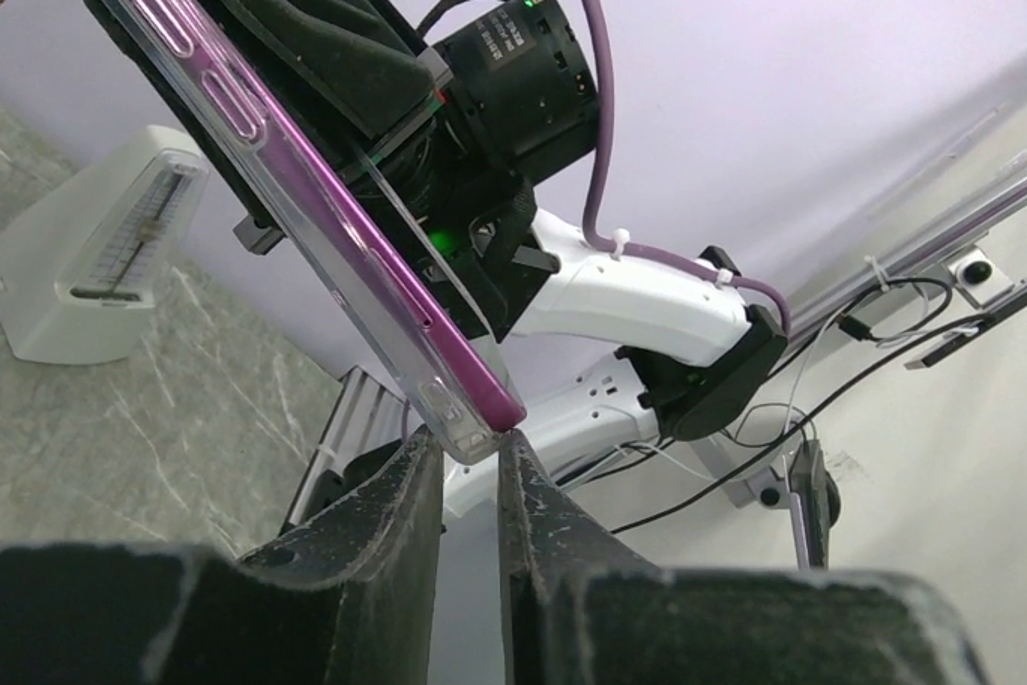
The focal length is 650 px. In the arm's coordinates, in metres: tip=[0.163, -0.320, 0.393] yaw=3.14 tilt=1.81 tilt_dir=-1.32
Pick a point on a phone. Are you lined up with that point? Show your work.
Phone: pixel (470, 410)
Going straight down, the gripper lands: below the image
Gap right in the image ~ -0.010 m
Gap up in the image ~ -0.010 m, ignoring height (the point only appears above the landing spot because of the viewpoint)
Image right, in the arm's axes = (cos(yaw), sin(yaw)) = (cos(3.14), sin(3.14)) = (-1.000, 0.002)
Image up, in the arm's axes = (-sin(yaw), cos(yaw)) = (-0.002, -1.000)
Move = gap right * image right + gap up * image up = -0.010 * (-1.000, 0.002) + (-0.010) * (-0.002, -1.000) = (0.010, 0.010) m
Goal = tip + move = (0.163, -0.320) + (0.010, 0.010) = (0.173, -0.310) m
Distance to move = sqrt(0.010**2 + 0.010**2) = 0.014 m
Lined up (within 0.02 m)? 0.014 < 0.02, so yes
